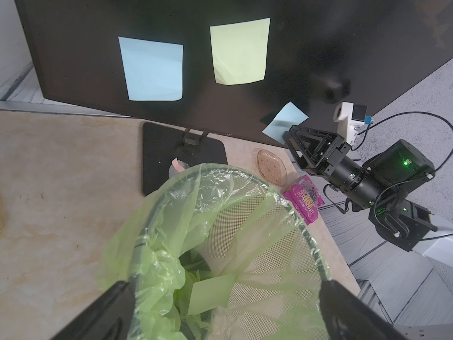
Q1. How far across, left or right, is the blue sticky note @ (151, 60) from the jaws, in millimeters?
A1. Left: 86 mm.

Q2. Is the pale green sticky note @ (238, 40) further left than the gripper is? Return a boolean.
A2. False

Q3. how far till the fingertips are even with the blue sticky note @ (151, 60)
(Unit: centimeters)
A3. 22.7 cm.

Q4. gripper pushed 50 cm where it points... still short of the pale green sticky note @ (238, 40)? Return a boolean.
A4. False

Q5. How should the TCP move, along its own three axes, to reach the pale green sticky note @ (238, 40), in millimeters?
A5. Right: 26 mm, up: 111 mm, forward: 232 mm.

